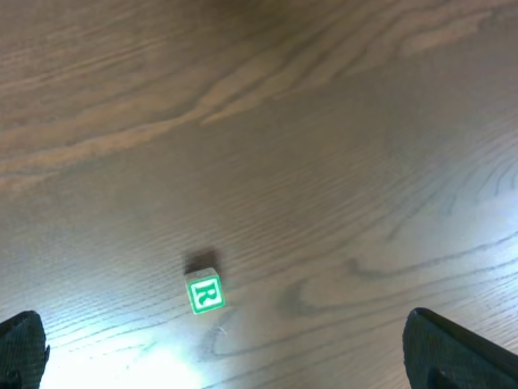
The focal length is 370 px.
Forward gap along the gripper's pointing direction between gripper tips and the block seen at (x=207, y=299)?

7.7 inches

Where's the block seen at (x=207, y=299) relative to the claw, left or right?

Left

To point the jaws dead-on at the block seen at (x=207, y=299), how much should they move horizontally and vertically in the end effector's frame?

Left 0.4 inches, down 5.7 inches

